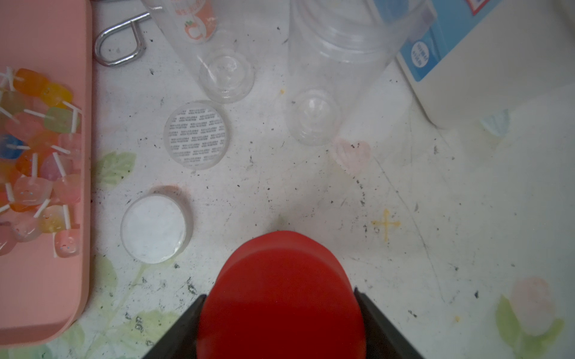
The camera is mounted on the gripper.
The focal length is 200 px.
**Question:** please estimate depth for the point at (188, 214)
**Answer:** 179 millimeters

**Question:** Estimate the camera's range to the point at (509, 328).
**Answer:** 173 millimeters

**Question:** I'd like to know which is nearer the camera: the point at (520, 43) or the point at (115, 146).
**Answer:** The point at (520, 43)

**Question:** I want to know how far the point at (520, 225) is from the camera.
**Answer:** 183 millimeters

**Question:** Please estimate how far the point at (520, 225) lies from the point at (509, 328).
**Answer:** 85 millimeters

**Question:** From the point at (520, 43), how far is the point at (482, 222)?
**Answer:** 138 millimeters

